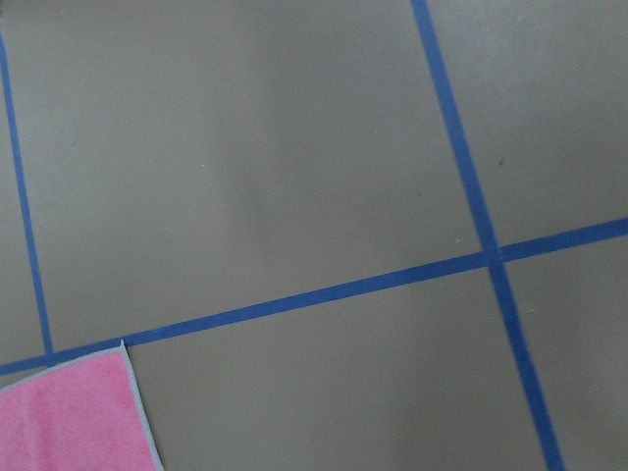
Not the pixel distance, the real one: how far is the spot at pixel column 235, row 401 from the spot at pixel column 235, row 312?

6.9 cm

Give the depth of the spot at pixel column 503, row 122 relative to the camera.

29.3 cm

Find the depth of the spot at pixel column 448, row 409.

29.6 cm

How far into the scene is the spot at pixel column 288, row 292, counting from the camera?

34.0 cm

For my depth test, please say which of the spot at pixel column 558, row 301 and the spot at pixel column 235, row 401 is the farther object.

the spot at pixel column 235, row 401

